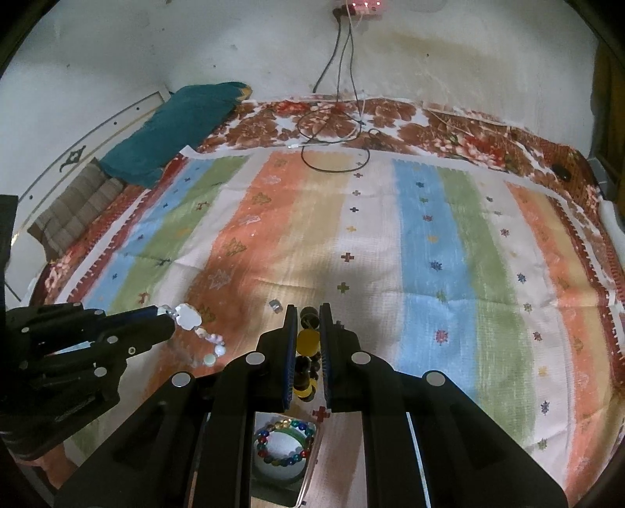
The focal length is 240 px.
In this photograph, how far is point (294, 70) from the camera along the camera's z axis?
728 millimetres

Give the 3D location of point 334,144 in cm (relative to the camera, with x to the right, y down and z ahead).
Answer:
(6.5, -30.9, 61.6)

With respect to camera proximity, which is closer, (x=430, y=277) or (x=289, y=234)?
(x=430, y=277)

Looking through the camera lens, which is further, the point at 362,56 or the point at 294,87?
the point at 294,87

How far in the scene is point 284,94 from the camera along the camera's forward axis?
81.8 cm

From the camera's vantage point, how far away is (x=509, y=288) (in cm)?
29.4

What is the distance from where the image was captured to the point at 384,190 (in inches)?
18.41

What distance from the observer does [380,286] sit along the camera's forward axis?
32.3 centimetres

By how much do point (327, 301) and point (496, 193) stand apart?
50.7cm

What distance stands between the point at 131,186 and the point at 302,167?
1.913 ft

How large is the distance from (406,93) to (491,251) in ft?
2.234

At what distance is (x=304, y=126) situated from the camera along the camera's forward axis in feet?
2.267

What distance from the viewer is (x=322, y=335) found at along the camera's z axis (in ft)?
0.310

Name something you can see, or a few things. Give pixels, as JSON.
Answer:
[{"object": "black-and-yellow round-bead bracelet", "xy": [306, 340]}]

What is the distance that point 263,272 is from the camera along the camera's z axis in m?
0.360

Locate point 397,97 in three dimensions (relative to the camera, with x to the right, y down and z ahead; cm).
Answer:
(31.5, -57.9, 70.3)

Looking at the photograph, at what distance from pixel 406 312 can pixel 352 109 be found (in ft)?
2.389

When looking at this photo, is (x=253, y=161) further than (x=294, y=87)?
No
